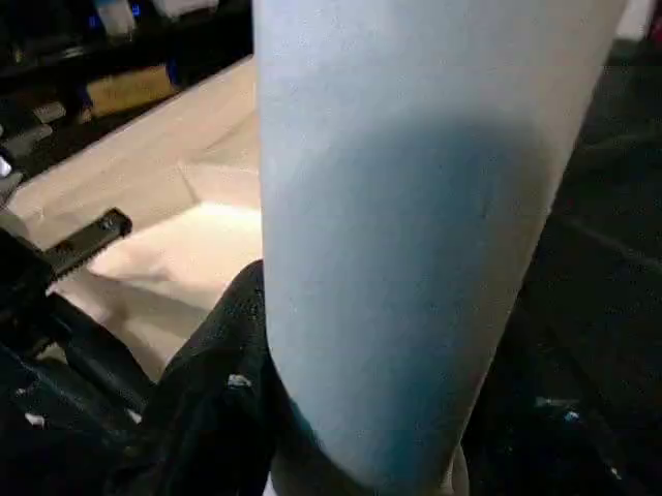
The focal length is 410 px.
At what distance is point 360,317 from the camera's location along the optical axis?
55 millimetres

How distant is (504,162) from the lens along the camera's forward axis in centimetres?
4.4

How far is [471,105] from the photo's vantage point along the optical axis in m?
0.041

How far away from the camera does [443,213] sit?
0.153ft

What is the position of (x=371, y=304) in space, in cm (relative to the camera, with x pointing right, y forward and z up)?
(0.5, 5.4, -0.7)

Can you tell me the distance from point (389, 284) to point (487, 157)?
1.9 centimetres

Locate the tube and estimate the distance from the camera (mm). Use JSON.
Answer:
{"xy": [414, 227], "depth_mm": 48}

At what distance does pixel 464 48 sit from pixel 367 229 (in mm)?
21

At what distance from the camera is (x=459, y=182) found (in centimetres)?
4.5

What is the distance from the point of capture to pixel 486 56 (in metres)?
0.039

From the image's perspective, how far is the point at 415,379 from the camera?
0.198ft

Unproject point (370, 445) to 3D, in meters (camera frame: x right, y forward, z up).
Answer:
(0.007, 0.069, -0.033)

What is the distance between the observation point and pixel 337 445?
70 millimetres
